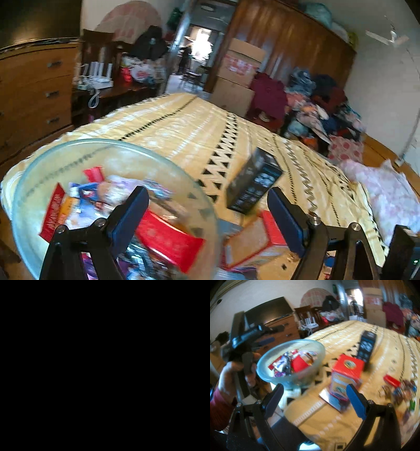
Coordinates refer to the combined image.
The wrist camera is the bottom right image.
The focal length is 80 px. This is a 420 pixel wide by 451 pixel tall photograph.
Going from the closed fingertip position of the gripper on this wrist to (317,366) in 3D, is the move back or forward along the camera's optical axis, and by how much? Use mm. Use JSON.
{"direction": "forward", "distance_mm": 158}

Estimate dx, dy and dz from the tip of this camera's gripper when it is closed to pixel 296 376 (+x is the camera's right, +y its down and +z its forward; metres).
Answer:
(-0.057, 0.003, 0.120)

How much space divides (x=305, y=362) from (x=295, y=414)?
211mm

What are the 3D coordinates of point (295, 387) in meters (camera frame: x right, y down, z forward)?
(-0.078, 0.100, 0.328)

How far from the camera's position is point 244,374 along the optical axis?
0.445 ft

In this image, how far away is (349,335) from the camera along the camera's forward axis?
2.265 feet

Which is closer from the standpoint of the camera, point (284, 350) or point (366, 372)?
point (366, 372)

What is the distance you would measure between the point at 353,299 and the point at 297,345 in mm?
4270

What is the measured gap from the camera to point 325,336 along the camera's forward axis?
0.757 metres

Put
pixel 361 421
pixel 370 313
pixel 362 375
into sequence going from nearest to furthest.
pixel 361 421 → pixel 362 375 → pixel 370 313

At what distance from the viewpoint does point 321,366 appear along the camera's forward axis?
440 mm

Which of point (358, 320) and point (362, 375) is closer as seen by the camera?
point (362, 375)

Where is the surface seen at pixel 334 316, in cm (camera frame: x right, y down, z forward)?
(50.8, -116.7, 170.2)

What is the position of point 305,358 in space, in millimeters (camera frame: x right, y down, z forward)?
(-37, -25, 364)

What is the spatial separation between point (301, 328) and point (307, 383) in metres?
1.341

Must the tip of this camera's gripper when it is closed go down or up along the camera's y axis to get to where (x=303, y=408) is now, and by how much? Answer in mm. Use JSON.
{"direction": "down", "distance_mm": 130}

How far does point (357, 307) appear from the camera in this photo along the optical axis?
9.323 feet

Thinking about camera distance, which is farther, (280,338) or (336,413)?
(280,338)

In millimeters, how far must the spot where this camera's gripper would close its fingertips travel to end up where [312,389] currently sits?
209

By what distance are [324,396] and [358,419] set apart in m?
0.161

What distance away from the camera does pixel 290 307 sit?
1.365m

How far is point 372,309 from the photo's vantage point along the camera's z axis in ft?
3.246

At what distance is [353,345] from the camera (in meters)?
0.549

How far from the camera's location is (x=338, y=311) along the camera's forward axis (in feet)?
5.716

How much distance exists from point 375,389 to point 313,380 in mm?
295

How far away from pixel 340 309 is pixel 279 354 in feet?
7.016

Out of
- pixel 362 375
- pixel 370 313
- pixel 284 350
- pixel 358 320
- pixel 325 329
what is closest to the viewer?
pixel 362 375
